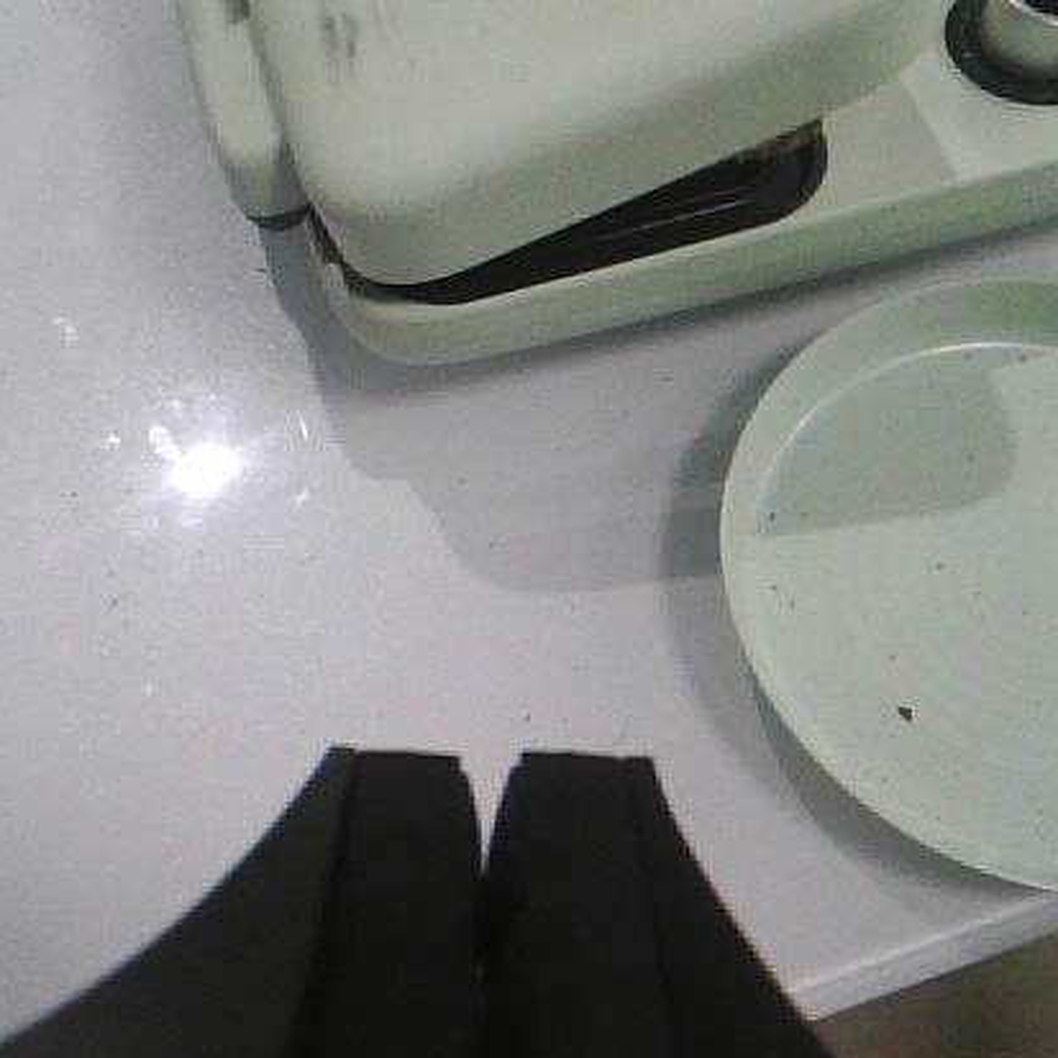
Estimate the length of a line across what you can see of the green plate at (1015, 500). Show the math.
Real span ≈ 17.9 cm
Edge pixels: (1015, 283), (1015, 879)
Apparent span = 879 - 283 = 596 px
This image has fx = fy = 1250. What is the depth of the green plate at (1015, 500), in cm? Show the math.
Depth = focal length × real span / apparent span = 1250 × 17.9 / 596 = 37.5 cm
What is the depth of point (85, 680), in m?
0.363
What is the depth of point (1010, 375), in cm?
39.2
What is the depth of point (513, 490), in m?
0.386
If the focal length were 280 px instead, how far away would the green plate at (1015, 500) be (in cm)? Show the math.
Depth = focal length × real span / apparent span = 280 × 17.9 / 596 = 8.4 cm
